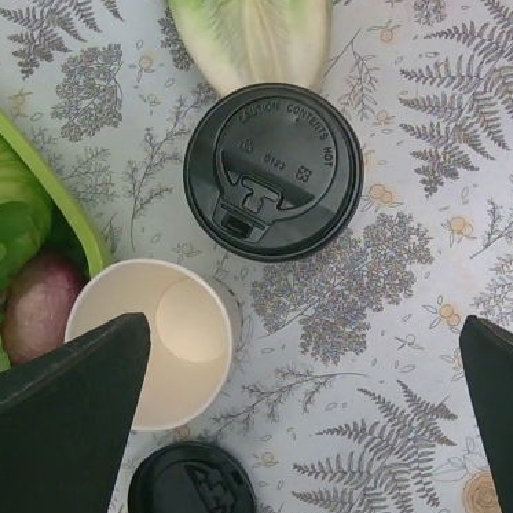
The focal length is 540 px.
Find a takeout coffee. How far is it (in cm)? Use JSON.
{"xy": [274, 172], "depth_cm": 26.2}
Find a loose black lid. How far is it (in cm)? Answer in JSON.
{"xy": [190, 506], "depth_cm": 37.8}
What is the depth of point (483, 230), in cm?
37.2
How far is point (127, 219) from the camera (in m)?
0.383
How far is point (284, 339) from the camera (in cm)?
38.0
